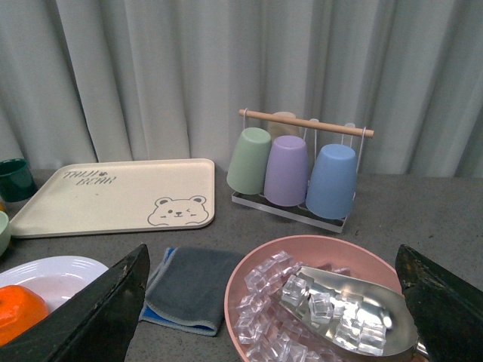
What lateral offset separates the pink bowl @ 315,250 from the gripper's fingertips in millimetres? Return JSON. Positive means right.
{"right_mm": 87}

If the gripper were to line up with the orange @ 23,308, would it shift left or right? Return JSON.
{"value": "left"}

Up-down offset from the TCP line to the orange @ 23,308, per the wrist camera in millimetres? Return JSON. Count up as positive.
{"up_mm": -233}

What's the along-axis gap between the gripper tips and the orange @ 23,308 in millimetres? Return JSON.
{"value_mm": 154}

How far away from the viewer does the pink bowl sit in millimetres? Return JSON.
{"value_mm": 390}

